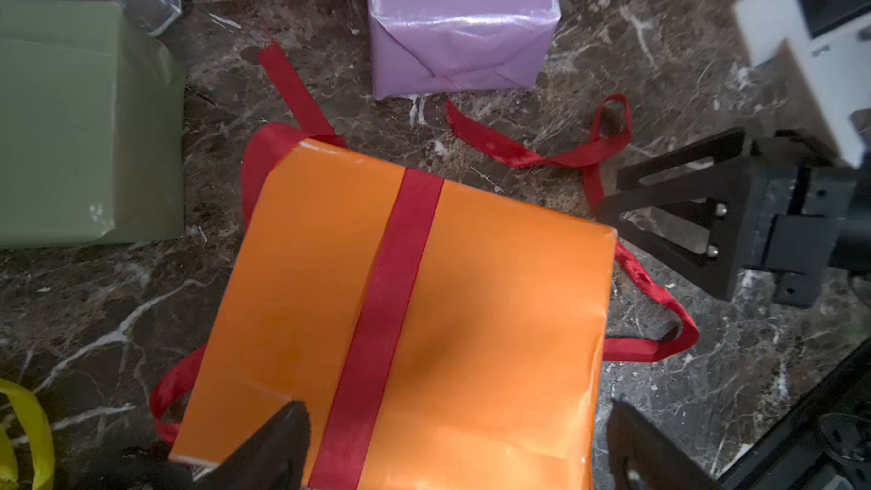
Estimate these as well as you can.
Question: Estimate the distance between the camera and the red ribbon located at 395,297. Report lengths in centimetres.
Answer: 14.8 cm

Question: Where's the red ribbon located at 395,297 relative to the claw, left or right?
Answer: Left

